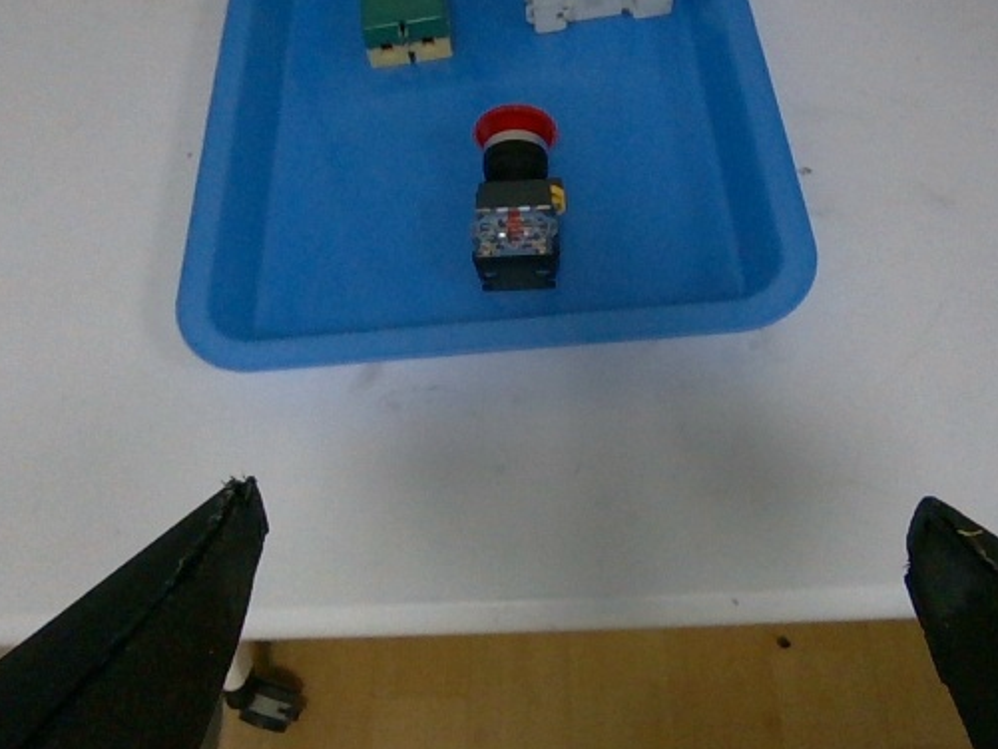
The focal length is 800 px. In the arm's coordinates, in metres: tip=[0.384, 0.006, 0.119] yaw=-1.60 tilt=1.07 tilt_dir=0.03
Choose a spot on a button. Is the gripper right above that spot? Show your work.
Button: pixel (518, 198)
Spot straight below the gripper: (578, 686)
Error right in the picture ≈ -0.017 m
Error up in the picture ≈ 0.185 m
Picture right, in the arm's axes = (cos(yaw), sin(yaw)) = (cos(-1.60), sin(-1.60)) = (-0.029, -1.000)
Picture up, in the arm's axes = (-sin(yaw), cos(yaw)) = (1.000, -0.029)
Move = error right · picture right + error up · picture up = -0.017 · (-0.029, -1.000) + 0.185 · (1.000, -0.029) = (0.185, 0.012) m
Goal = tip + move = (0.384, 0.006) + (0.185, 0.012) = (0.569, 0.018) m
Distance to move = √(0.185² + 0.012²) = 0.185 m
Lined up (within 0.02 m)? 0.185 ≥ 0.02, so no
